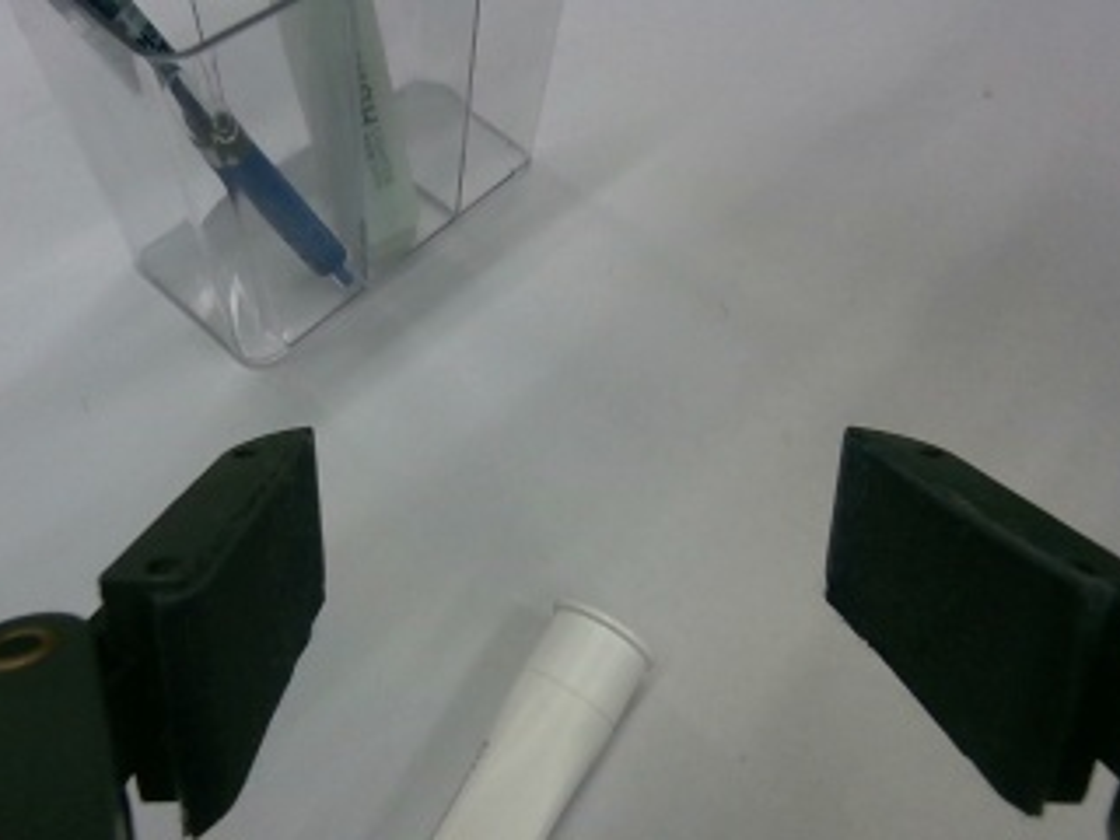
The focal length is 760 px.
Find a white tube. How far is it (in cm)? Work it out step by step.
Location: (582, 673)
Opposite edges: (501, 716), (590, 765)
Span in the image = √((590 − 501)² + (765 − 716)²) = 102 px
Physical span ≈ 2.2 cm
Depth = focal length × physical span ÷ span in the image = 760 × 2.2 ÷ 102 = 16.4 cm
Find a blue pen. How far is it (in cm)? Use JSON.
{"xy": [232, 155], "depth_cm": 15.5}
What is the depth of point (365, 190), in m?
0.20
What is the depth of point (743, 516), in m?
0.21
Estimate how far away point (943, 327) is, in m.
0.26
